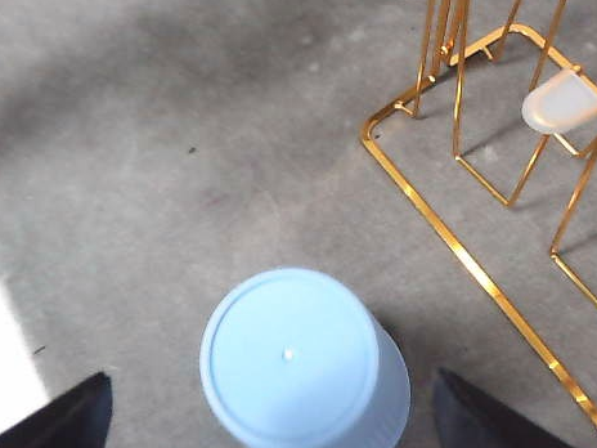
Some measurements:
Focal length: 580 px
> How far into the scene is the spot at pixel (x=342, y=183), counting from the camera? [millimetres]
Roughly 363 mm from the viewpoint.
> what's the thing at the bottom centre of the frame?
an upside-down light blue cup
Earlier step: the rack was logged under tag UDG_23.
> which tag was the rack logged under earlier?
The rack was logged under tag UDG_23.
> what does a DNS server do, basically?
turns domain names into IP addresses
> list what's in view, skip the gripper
light blue cup, gold wire rack, grey surface
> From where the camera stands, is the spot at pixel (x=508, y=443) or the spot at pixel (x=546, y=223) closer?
It's the spot at pixel (x=508, y=443).
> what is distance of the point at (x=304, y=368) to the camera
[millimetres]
Estimated at 177 mm.
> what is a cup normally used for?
holding drinks
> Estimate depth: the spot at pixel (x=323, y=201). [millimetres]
Looks like 360 mm.
